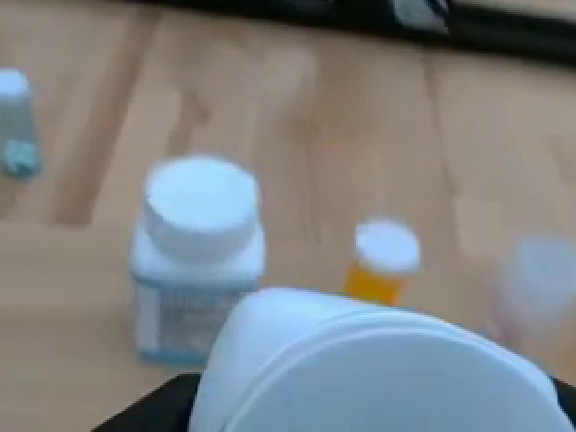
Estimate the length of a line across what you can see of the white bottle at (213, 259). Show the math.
True span ≈ 4.7 cm
Endpoints: (133, 259), (263, 259)
Span in the image = 263 - 133 = 130 px
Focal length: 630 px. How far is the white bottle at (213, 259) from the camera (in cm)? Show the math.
Distance = focal length × true span / span in the image = 630 × 4.7 / 130 = 22.8 cm
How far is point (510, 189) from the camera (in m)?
0.462
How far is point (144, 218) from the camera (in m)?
0.224
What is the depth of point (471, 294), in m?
0.323
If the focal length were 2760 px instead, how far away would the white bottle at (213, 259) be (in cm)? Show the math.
Distance = focal length × true span / span in the image = 2760 × 4.7 / 130 = 99.8 cm
